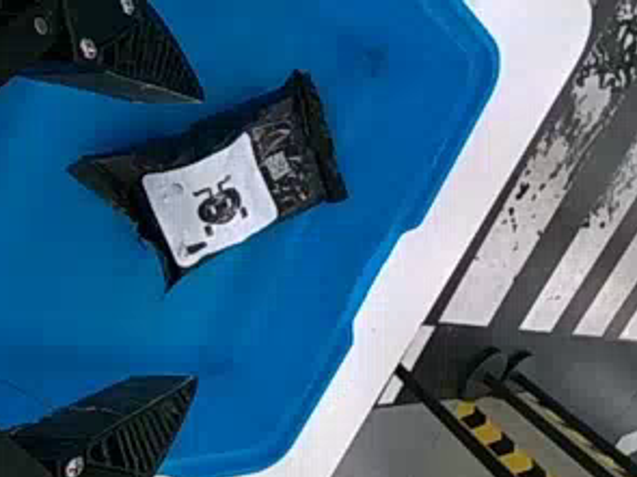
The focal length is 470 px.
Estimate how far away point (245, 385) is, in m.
0.354
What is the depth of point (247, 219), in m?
0.263
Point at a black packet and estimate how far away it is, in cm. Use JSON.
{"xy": [214, 182], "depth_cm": 24.4}
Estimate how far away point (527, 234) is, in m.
2.066
